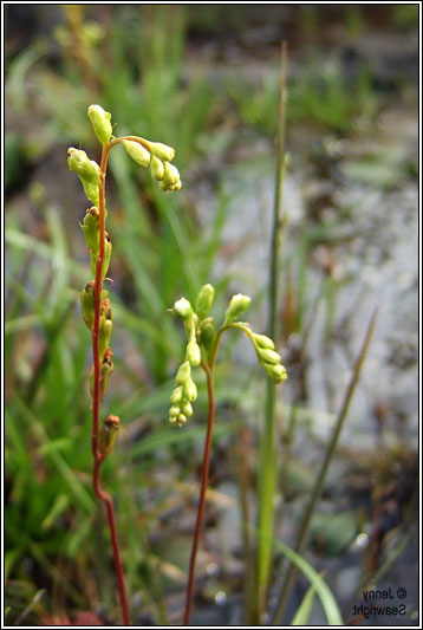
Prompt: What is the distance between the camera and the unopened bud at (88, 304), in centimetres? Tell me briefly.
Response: The depth is 14.5 cm.

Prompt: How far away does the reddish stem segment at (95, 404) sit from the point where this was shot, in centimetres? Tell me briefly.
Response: The camera is 14.9 cm from the reddish stem segment at (95, 404).

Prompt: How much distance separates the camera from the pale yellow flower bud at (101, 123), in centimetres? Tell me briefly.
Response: Somewhere near 13.7 cm.

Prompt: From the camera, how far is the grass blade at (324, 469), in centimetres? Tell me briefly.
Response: Depth: 18.3 cm.

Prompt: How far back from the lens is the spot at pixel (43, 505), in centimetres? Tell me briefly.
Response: I'd say 23.1 cm.

